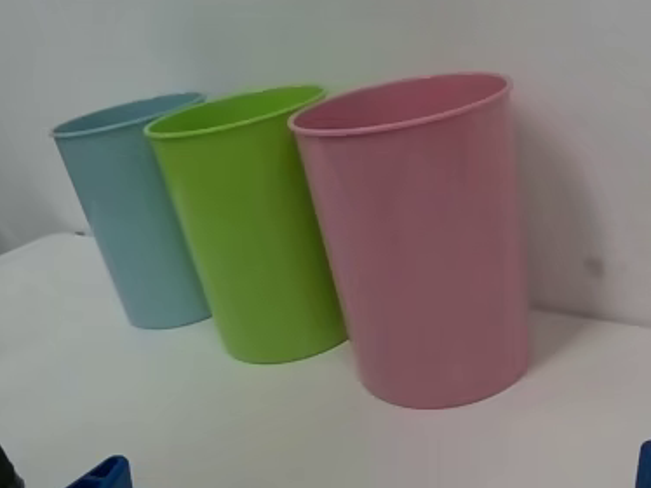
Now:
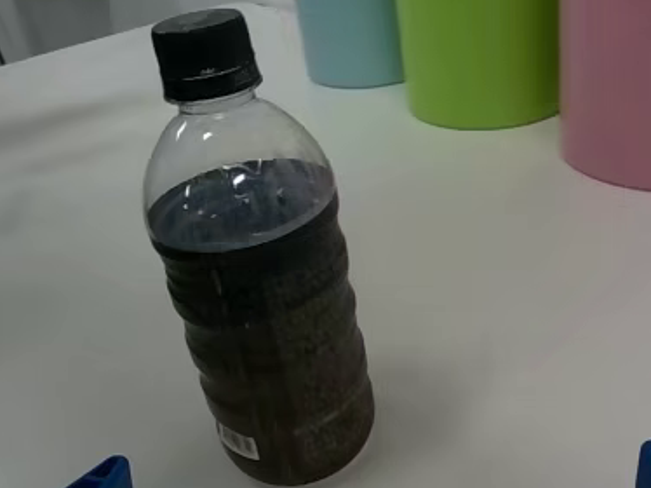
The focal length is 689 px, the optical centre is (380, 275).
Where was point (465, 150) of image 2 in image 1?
[275, 388]
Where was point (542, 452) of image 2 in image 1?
out of view
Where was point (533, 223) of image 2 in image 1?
[337, 465]
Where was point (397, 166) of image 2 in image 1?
[213, 417]
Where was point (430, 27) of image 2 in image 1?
[225, 281]
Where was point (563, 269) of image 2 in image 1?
out of view
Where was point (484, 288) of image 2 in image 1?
out of view
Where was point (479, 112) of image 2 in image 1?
[284, 347]
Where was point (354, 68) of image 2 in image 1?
[168, 310]
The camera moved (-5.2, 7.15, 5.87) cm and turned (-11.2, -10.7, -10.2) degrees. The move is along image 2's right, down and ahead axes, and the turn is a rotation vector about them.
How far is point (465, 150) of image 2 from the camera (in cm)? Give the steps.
In image 1: (275, 388)
Lens distortion: small
Without the rotation = (275, 388) rotated by (11.2, 10.7, 10.2) degrees = (399, 244)
Disparity in y = 244 - 150 = 94 px
Pixels from centre = 244 - 275 = -31 px
Depth = (focal length × move down - pixels from centre × move ahead) / disparity = (689 × 7.15 - (-31) × 5.87) / 94 = (4926.35 - (-181.97)) / 94 = 5108.32 / 94 = 54.3 cm
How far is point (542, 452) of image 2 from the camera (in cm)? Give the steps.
In image 1: out of view, so can't triangulate
Estimated depth ≈ 28.7 cm
